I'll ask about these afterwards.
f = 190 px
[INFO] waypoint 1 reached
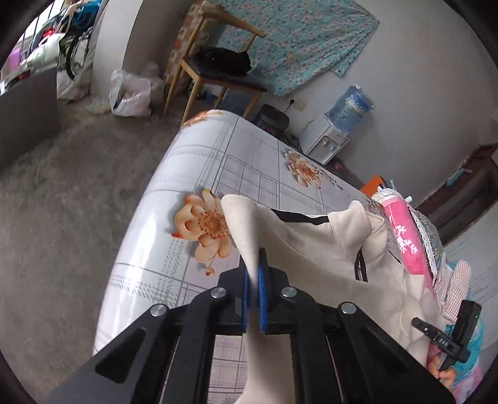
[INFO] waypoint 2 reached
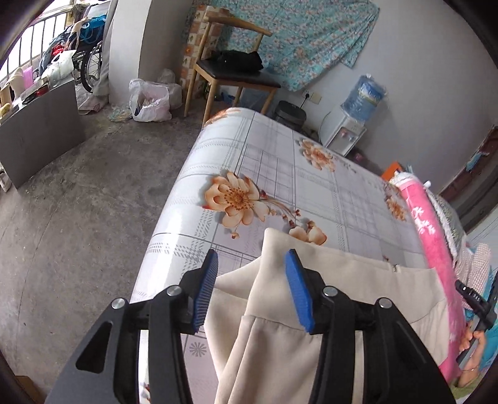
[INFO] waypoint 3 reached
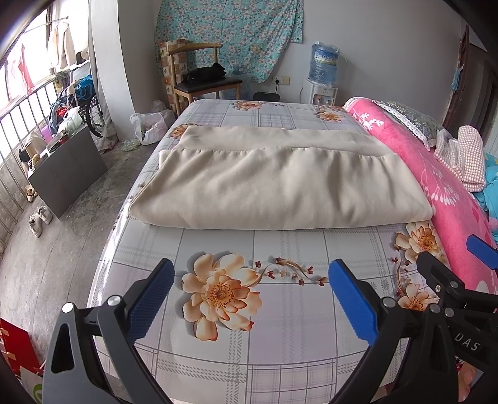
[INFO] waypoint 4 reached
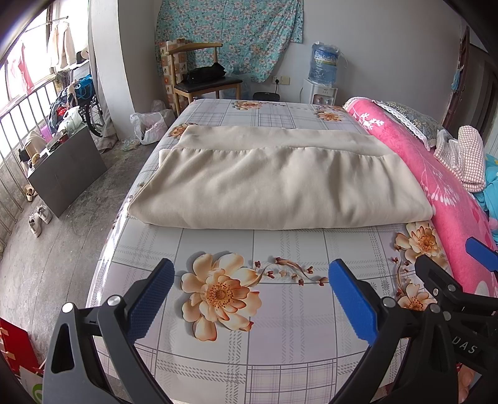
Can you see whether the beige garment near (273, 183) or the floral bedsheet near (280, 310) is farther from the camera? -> The beige garment.
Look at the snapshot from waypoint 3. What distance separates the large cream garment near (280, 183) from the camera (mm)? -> Approximately 267 millimetres.
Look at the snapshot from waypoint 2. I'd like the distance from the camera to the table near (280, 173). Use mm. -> Approximately 311 millimetres.
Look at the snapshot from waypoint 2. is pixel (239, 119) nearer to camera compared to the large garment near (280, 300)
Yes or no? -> No.
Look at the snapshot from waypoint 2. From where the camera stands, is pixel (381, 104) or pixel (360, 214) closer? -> Pixel (360, 214).
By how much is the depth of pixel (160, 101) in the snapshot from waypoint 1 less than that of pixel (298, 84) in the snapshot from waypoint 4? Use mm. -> 542 millimetres.
